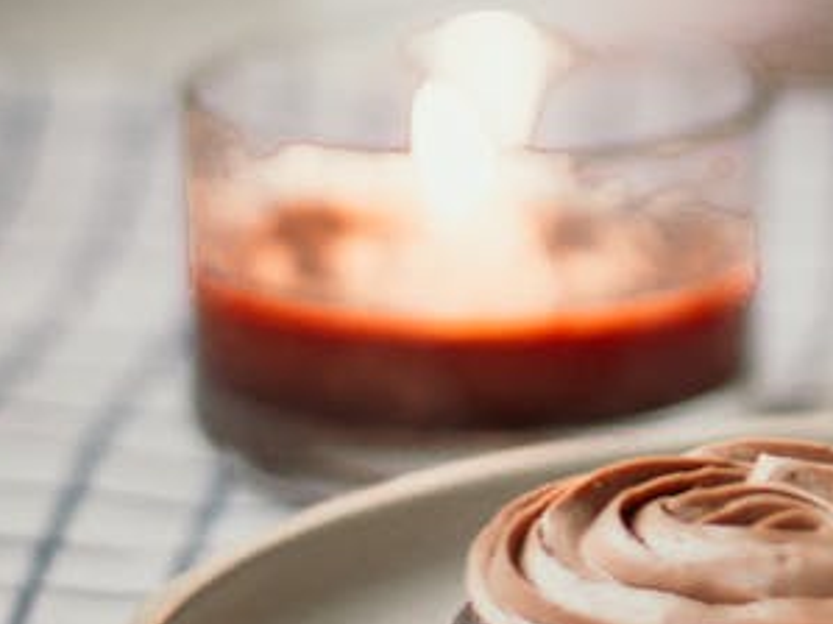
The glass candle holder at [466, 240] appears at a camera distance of 82.5cm.
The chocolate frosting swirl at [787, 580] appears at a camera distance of 65.4cm.
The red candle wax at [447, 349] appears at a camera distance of 81.9cm.
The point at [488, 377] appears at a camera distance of 82.1cm.
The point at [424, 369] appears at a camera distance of 81.9cm.
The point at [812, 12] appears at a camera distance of 109.8cm.
